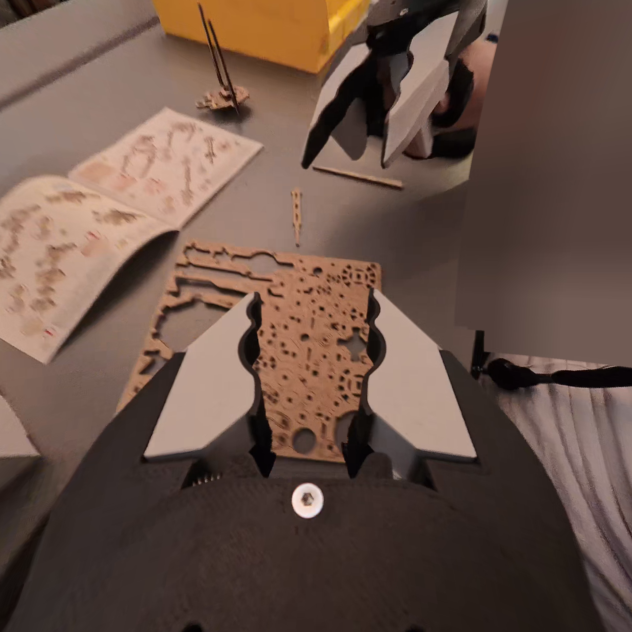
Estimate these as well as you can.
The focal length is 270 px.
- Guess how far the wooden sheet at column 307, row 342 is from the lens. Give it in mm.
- Approx. 208 mm.
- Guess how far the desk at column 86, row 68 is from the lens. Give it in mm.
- Approx. 368 mm.
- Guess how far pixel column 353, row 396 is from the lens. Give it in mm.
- Approx. 193 mm.
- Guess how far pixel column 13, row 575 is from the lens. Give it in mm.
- Approx. 129 mm.
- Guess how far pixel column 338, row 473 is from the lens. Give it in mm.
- Approx. 173 mm.
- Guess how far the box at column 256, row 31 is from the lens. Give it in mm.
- Approx. 377 mm.
